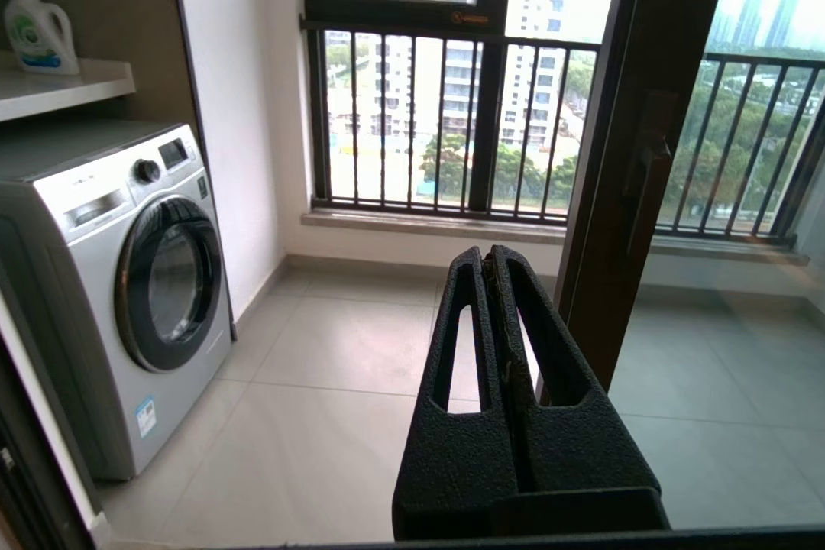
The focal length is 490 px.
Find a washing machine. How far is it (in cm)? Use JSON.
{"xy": [89, 197], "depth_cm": 107.1}
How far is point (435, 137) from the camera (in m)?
2.195
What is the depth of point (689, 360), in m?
1.957
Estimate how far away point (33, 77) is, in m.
1.376
